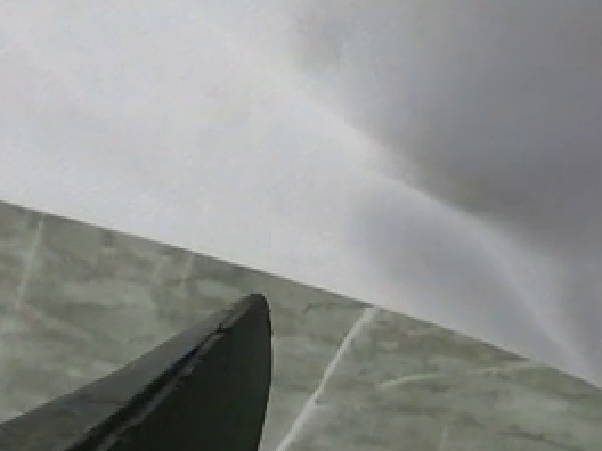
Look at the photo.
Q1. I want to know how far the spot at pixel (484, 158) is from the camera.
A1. 16.5 centimetres.

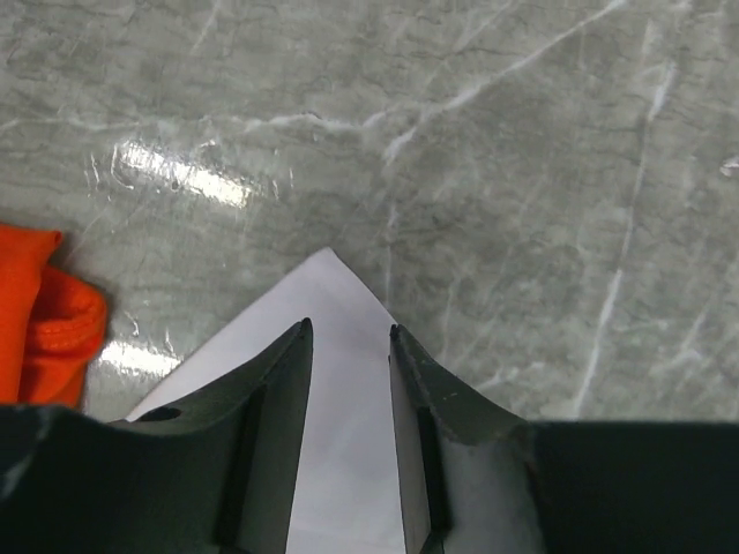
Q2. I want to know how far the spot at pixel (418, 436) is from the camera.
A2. 7.4 centimetres.

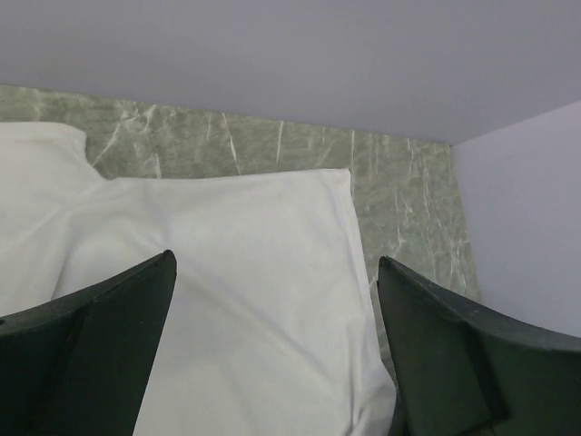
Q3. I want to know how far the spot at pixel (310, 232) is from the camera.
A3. 49.6 centimetres.

